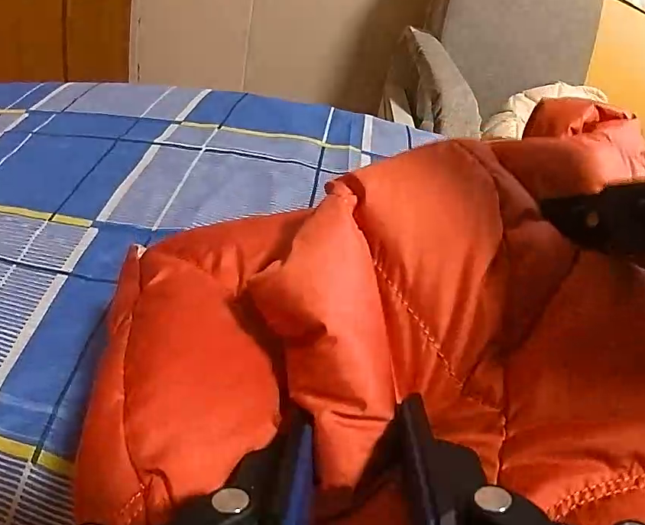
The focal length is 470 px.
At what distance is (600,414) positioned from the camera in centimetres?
10.7

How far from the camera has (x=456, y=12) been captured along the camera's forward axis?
945 millimetres

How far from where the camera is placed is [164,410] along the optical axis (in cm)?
10.7

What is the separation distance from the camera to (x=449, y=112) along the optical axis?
0.661 meters

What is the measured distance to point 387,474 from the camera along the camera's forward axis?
104mm

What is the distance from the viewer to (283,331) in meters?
0.119

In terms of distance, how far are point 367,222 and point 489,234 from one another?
0.129 ft

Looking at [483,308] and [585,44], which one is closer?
[483,308]

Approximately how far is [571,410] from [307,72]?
4.807 ft

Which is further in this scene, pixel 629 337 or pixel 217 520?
pixel 629 337

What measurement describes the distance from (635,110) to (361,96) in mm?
834

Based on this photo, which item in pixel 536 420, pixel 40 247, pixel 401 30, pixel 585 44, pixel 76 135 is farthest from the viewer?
pixel 401 30

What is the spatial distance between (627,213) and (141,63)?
65.35 inches

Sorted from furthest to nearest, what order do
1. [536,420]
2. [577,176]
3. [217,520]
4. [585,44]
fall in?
[585,44]
[577,176]
[536,420]
[217,520]

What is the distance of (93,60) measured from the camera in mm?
1194

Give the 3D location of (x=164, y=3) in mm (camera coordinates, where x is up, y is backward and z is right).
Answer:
(850, -1313, -522)

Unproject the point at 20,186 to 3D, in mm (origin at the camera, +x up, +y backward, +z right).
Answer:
(60, -296, -226)

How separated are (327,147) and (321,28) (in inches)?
44.05

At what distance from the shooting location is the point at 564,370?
0.392 feet

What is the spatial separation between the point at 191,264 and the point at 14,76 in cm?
108.3

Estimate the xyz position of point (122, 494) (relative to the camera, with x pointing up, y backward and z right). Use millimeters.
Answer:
(-51, -91, -46)

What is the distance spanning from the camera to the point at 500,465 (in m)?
0.107

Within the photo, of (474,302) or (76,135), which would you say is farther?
(76,135)
